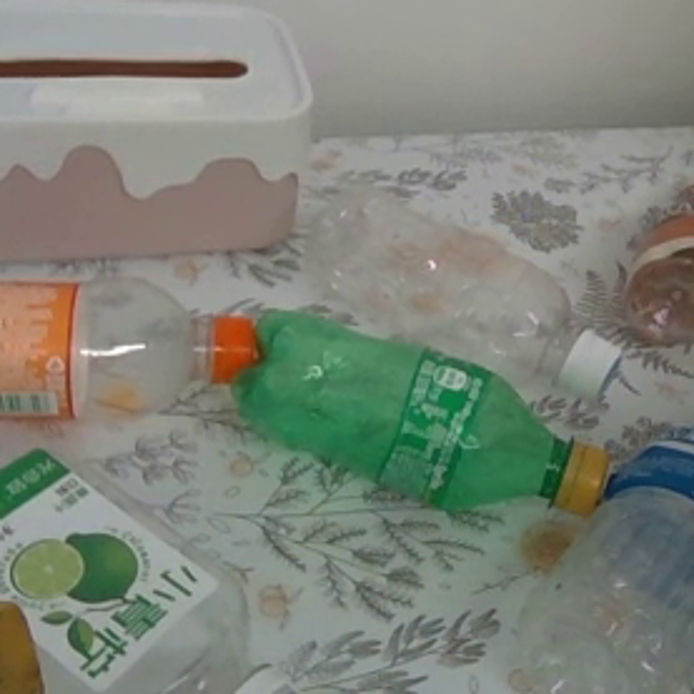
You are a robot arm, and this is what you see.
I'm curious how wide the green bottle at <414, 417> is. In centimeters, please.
~6.1cm.
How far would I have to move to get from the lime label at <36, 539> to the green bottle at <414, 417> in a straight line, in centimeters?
~14.5cm.
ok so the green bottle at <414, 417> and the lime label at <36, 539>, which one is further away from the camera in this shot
The green bottle.
